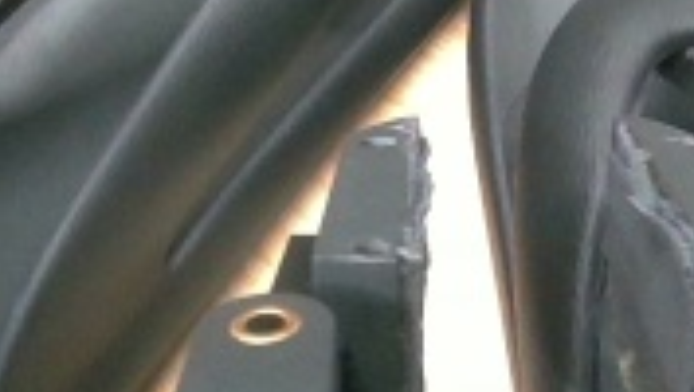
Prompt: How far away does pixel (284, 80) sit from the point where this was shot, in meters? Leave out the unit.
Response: 0.182

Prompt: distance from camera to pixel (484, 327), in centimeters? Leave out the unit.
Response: 18.2

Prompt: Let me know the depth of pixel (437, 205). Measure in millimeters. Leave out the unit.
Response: 198

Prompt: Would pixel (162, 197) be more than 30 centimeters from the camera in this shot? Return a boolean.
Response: False

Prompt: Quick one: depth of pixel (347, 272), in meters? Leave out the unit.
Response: 0.075

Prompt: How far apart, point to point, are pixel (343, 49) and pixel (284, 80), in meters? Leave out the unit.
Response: 0.019

